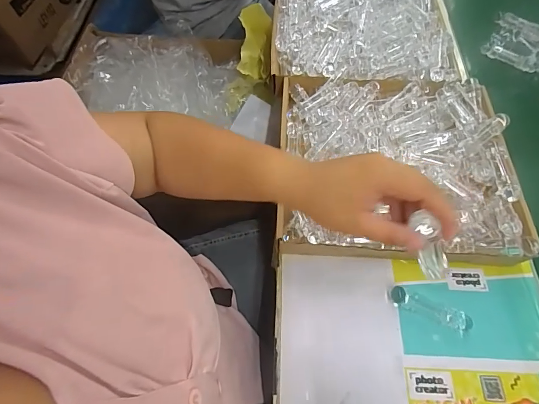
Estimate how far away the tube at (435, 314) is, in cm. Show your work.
Opposite edges: (388, 290), (471, 327)
Physical size ≈ 11.1 cm
Size in the image = √((471 - 388)² + (327 - 290)²) = 91 px
Focal length ≈ 350 px
Depth = focal length × physical size / size in the image = 350 × 11.1 / 91 = 42.7 cm
